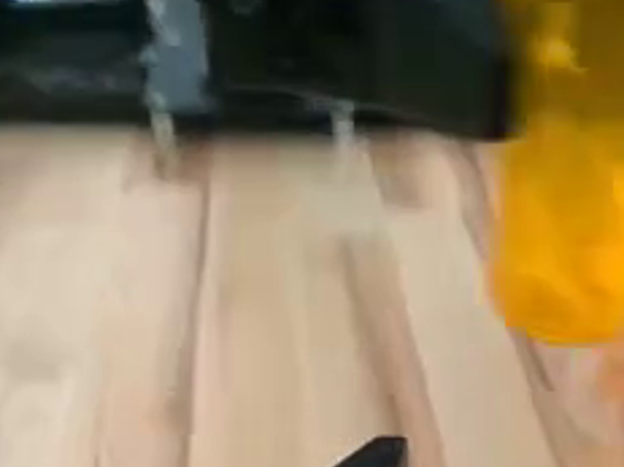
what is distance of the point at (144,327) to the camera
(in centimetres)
around 40.2 cm
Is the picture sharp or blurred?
Blurred
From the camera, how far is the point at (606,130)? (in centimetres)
around 9.3 cm
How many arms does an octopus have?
Eight
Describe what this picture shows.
A blurry close view of a pale wooden surface with a large dark object across the top, a shiny yellow-orange object on the right and a small black tip at the bottom edge.
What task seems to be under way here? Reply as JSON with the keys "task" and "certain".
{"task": "unclear, perhaps moving or handling objects on a wooden surface", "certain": false}
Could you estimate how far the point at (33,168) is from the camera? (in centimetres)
around 52.8 cm
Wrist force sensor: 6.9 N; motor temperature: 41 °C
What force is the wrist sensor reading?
The wrist force sensor reads 6.9 N.
